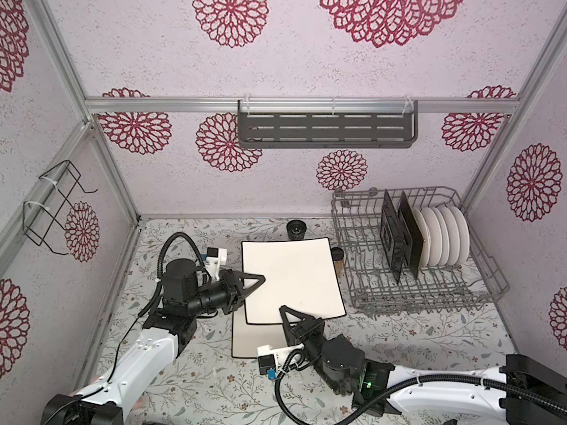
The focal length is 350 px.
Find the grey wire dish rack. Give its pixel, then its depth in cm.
(417, 250), 95.0 cm
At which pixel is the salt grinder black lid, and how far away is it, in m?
(293, 225), 1.044 m
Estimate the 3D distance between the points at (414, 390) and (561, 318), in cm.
56.9
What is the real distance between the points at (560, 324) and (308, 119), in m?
0.826
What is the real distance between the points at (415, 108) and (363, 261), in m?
0.462
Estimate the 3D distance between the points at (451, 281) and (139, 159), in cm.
104.5
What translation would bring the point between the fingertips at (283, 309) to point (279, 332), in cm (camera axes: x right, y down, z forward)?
-0.9, 4.3, -3.0
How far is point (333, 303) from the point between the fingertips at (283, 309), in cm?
11.0
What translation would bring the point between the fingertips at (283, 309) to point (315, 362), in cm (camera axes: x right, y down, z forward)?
6.0, 8.1, -10.2
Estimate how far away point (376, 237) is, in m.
1.169
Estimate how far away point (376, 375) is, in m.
0.606
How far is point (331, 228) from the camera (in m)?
1.200
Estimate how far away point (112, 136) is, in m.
1.036
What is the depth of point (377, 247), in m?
1.146
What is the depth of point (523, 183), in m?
0.977
